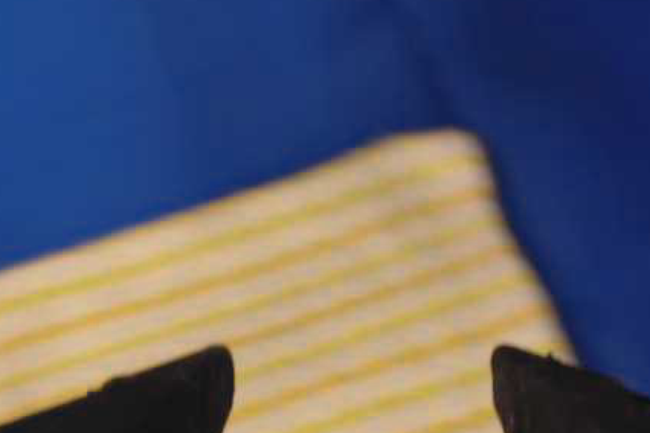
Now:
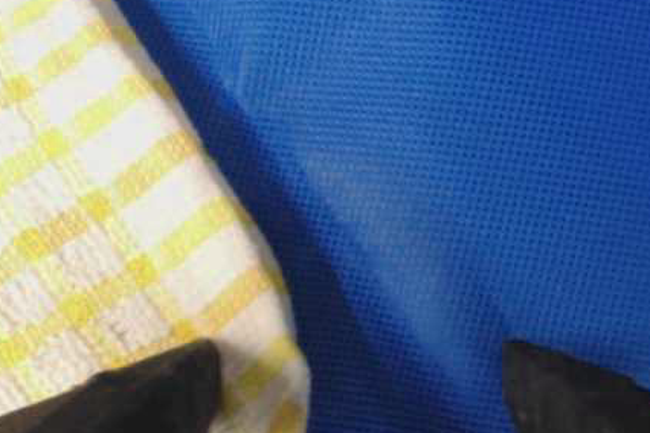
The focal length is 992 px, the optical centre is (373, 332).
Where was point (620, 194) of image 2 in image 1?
out of view
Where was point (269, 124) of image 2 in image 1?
[579, 306]
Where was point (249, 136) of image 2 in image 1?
[567, 310]
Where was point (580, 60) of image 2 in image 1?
out of view
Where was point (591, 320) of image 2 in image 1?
out of view
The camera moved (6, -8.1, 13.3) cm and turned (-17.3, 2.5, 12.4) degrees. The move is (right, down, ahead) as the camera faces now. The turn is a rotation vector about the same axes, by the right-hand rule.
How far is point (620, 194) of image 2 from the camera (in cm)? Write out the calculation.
Match in image 1: out of view, so can't triangulate
Depth by eye ≈ 17.8 cm
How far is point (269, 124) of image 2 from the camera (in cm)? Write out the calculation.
Match in image 1: (579, 306)
Lens distortion: small
Corrected for the turn = (579, 306) rotated by (17.3, -2.5, -12.4) degrees = (501, -45)
Parallax in x = 501 - 269 = 232 px
Pixels from centre = 501 - 373 = 128 px
Depth = (focal length · move right - pixels from centre · move ahead) / parallax = (992 · 6 - 128 · 13.3) / 232 = (5952 - 1702.4) / 232 = 4249.6 / 232 = 18.3 cm
